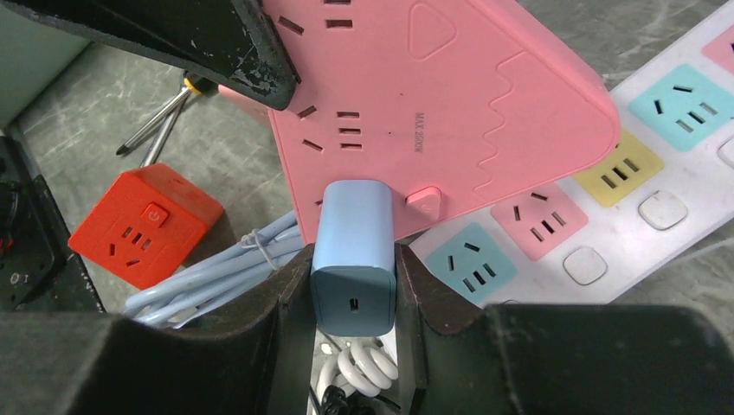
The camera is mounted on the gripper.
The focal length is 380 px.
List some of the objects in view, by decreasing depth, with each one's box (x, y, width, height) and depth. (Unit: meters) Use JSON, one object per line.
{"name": "screwdriver", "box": [139, 99, 47, 69], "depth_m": 0.328}
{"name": "red power socket cube", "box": [68, 163, 156, 127], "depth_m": 0.226}
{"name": "light blue cable", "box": [123, 211, 182, 117], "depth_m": 0.207}
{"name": "white coiled cable", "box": [316, 340, 82, 61], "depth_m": 0.196}
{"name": "white power strip", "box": [411, 1, 323, 304], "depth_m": 0.172}
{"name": "pink power strip", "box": [263, 0, 358, 242], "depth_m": 0.113}

